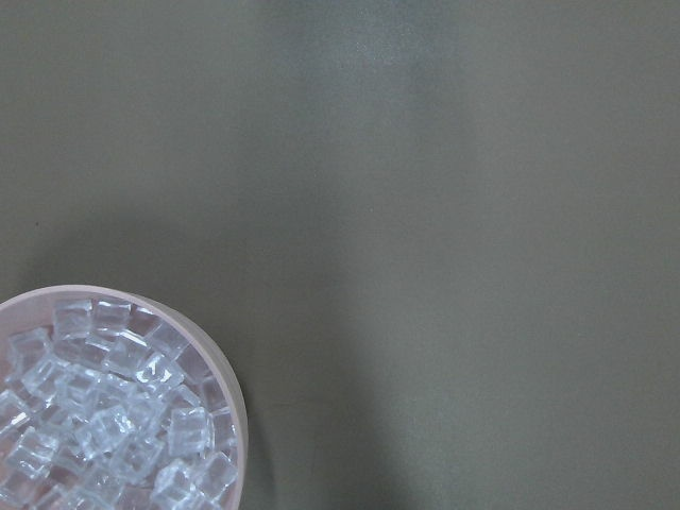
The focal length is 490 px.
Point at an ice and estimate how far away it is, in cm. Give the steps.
Location: (189, 432)
Endpoints: (190, 409), (190, 454)
Size in pixels = 454 - 409 = 45 px
Physical size: about 2.9 cm
Distance = focal length * physical size / size in pixels = 490 * 2.9 / 45 = 31.6 cm
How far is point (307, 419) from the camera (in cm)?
37.4
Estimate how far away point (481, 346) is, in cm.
36.3
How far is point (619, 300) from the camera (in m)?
0.35
